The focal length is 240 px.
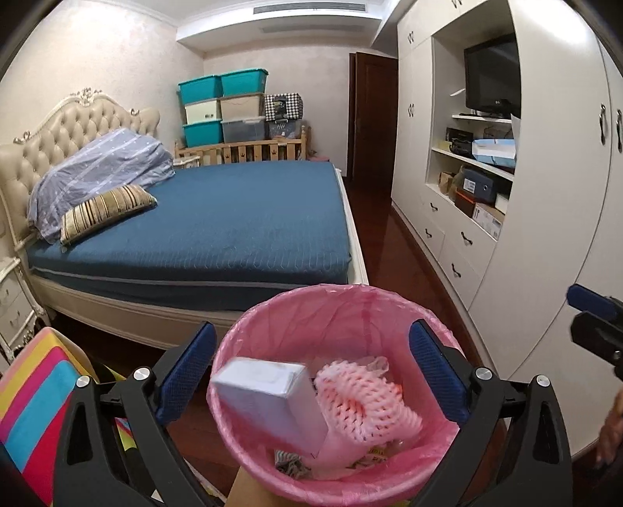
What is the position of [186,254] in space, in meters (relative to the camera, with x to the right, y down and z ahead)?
(-0.366, -0.011, 0.625)

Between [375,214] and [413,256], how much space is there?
2.659 feet

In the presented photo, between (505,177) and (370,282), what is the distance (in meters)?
1.01

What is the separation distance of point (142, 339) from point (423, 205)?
198.0 centimetres

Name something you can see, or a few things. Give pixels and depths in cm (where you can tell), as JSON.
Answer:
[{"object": "blue sheet", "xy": [234, 218], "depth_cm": 83.4}, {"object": "white box", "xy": [269, 402]}, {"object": "pink foam fruit net", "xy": [366, 402]}, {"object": "pink bag", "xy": [249, 328], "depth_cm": 22.7}, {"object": "striped colourful mat", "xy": [35, 394]}]

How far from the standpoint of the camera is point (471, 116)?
114.3 centimetres

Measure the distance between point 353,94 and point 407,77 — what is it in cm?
130.1

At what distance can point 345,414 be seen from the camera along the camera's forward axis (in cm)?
17.9

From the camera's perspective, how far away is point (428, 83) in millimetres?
1328

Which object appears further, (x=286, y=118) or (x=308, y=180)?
(x=286, y=118)

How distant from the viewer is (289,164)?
1755 mm

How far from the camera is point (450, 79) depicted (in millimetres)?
1201

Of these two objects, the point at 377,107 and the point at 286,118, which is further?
the point at 377,107

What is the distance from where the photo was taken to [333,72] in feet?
9.11

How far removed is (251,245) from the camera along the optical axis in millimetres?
673

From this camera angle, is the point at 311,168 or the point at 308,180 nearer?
the point at 308,180

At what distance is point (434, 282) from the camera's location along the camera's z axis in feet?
4.84

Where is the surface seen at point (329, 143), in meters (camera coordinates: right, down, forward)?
(0.237, -1.749, 3.371)
